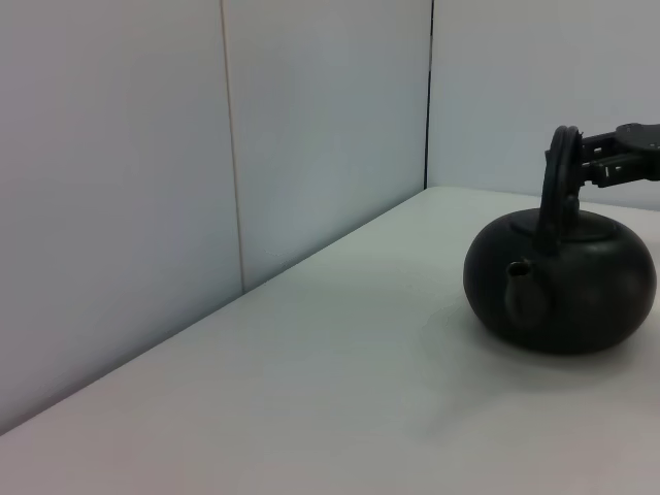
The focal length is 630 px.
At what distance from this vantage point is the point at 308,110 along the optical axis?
0.631m

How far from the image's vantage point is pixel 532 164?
0.829 metres

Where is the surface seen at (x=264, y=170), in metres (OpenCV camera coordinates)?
(-0.055, -0.075, 0.588)

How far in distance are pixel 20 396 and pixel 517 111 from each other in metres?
0.658

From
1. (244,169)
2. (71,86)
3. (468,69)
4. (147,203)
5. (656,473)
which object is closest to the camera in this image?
(656,473)

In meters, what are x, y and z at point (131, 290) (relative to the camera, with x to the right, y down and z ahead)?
(-0.146, 0.031, 0.480)

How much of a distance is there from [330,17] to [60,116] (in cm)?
32.2

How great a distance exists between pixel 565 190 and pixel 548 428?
0.519 ft

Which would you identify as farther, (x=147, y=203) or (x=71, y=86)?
(x=147, y=203)

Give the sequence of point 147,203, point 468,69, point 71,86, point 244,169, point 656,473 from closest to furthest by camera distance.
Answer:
point 656,473 → point 71,86 → point 147,203 → point 244,169 → point 468,69

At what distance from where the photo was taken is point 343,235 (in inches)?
29.15

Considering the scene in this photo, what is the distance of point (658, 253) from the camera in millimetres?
635

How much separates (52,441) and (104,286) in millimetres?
115

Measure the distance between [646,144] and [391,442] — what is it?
0.917 feet

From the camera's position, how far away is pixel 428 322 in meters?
0.520

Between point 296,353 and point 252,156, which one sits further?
point 252,156

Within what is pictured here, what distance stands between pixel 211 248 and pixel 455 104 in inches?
17.90

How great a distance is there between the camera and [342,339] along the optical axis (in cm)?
49.8

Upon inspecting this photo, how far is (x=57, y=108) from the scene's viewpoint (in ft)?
1.310

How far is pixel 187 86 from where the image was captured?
0.486m

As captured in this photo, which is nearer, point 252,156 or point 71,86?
point 71,86

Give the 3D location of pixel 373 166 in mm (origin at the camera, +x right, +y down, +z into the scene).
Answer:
(62, -103, 770)

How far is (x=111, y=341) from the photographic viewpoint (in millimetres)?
474
